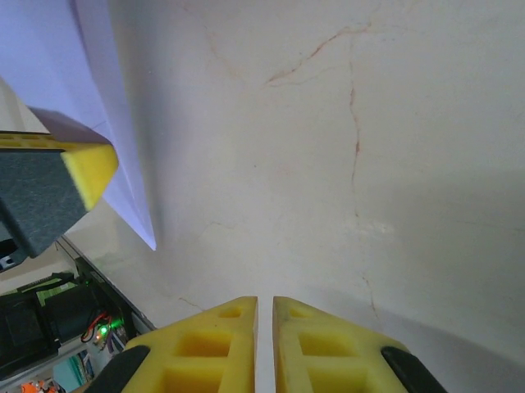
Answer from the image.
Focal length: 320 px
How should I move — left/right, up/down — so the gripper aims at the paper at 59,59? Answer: 10.4 cm to the left / 6.2 cm up
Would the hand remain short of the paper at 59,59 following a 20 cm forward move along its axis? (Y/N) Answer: N
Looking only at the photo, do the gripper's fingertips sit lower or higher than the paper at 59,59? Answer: lower
